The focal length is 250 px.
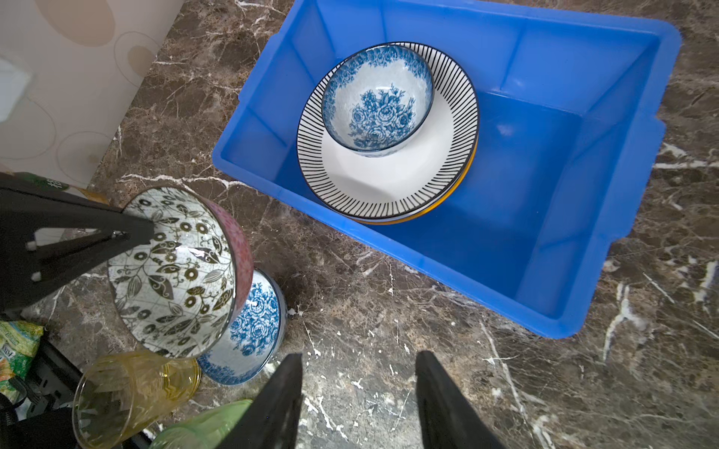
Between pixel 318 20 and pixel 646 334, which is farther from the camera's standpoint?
pixel 318 20

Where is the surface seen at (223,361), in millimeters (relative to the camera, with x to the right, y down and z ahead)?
(-156, 150, 288)

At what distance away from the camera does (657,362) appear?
0.22m

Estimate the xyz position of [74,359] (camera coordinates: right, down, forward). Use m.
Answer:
(-0.450, 0.203, 0.397)

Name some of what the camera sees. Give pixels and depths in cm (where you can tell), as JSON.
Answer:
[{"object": "blue floral bowl", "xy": [377, 101], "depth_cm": 30.3}, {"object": "striped-rim plate", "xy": [389, 182], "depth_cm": 28.8}, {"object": "plastic bin", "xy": [428, 249]}]

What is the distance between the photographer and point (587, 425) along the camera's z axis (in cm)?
22.5

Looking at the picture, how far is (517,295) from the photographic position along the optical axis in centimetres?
25.6

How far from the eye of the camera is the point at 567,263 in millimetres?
188

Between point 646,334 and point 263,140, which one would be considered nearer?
point 646,334

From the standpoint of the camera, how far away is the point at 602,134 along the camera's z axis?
21.9 centimetres

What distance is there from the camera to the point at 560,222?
22.9cm

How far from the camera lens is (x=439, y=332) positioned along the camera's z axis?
273 millimetres

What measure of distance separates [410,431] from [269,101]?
1.256 feet

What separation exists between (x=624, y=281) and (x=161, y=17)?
907 mm

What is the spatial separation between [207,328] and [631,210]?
0.32 m

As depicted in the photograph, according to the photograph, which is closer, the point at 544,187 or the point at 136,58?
the point at 544,187

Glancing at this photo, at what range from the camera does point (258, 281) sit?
318 mm

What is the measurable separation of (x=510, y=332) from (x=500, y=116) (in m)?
0.23
